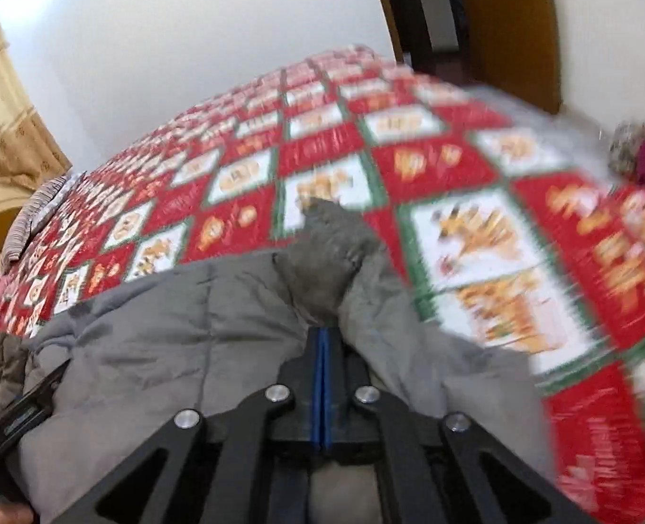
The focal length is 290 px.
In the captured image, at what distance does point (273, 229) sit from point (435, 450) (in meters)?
0.206

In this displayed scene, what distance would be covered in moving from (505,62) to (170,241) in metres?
2.369

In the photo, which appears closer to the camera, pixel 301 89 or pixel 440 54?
pixel 301 89

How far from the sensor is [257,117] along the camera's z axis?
0.509 metres

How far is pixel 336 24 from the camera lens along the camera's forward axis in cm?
148.6

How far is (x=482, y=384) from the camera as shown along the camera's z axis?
0.098 meters

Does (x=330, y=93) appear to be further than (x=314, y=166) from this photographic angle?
Yes

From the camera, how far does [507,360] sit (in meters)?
0.108

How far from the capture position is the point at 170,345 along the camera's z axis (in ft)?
0.512

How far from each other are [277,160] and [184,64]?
1945mm

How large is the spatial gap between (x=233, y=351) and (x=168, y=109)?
224.3cm

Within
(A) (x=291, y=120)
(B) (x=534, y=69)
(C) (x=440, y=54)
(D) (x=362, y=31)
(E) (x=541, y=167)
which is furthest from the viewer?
(C) (x=440, y=54)

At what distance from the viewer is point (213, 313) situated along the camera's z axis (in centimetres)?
16.3

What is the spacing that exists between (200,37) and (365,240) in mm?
2137

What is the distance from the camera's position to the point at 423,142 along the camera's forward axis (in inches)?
10.67

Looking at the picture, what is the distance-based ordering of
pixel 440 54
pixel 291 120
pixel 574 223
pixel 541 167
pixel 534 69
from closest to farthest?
pixel 574 223 → pixel 541 167 → pixel 291 120 → pixel 534 69 → pixel 440 54

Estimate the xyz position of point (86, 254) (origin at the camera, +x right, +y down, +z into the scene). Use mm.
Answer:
(-388, -12, 360)

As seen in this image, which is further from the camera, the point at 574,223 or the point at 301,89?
the point at 301,89

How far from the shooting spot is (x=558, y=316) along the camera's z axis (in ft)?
0.382

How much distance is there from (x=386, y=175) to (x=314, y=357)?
191mm

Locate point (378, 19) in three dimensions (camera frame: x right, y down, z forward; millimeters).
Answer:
(382, -1696, 1473)

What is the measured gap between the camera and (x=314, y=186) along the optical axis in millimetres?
267

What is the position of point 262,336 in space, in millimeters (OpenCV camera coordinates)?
(-32, 39, 148)
